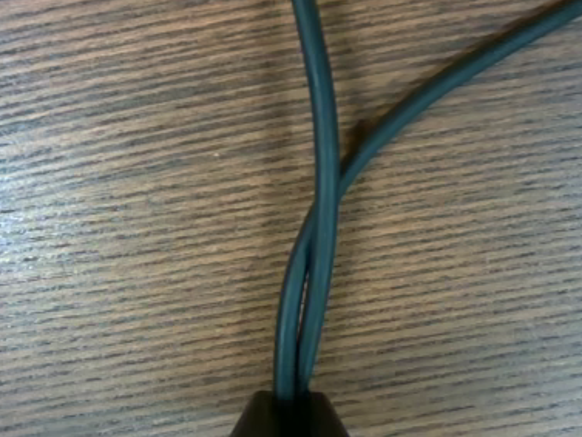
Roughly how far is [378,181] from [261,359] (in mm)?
41

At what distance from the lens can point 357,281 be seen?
3.77 inches

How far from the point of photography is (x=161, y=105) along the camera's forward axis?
0.09 meters

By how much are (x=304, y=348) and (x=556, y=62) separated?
70 millimetres

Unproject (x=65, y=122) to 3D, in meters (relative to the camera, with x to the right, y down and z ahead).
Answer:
(-0.041, -0.018, 0.092)

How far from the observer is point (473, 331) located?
0.318 feet

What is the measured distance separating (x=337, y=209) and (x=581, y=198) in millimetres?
47

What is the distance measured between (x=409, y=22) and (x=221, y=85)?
3.6cm

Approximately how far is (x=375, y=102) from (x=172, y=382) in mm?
66

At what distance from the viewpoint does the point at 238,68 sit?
91mm

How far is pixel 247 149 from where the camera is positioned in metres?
0.09

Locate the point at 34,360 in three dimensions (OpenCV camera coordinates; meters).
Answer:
(-0.050, 0.028, 0.097)

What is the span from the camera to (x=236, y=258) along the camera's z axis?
3.74 inches

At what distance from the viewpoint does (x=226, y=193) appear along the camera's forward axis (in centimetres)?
9.4

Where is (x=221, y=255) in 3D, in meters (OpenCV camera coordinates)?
(-0.013, 0.007, 0.095)

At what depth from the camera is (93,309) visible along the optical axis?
3.77 inches

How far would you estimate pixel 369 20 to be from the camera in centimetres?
9.0
